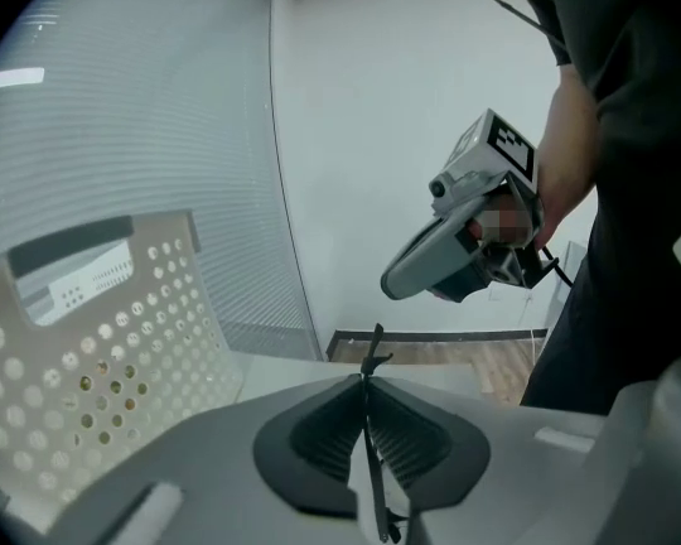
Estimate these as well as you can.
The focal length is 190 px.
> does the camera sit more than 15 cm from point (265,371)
yes
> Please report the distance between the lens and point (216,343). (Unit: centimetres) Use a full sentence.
Point (216,343) appears at a camera distance of 18.7 cm.
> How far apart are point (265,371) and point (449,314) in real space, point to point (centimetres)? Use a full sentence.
The segment joining point (265,371) and point (449,314) has a length of 122.9 cm.
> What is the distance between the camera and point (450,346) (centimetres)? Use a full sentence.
The distance from the camera to point (450,346) is 117.8 cm.
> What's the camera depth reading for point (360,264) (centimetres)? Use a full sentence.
The range from the camera to point (360,264) is 112.2 cm.
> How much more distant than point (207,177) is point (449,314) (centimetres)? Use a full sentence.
The depth offset of point (449,314) relative to point (207,177) is 62.2 cm.
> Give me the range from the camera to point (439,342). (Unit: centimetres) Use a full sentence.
Point (439,342) has a depth from the camera of 123.3 cm.
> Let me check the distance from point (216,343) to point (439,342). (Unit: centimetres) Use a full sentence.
Between point (216,343) and point (439,342), the distance is 142.9 cm.
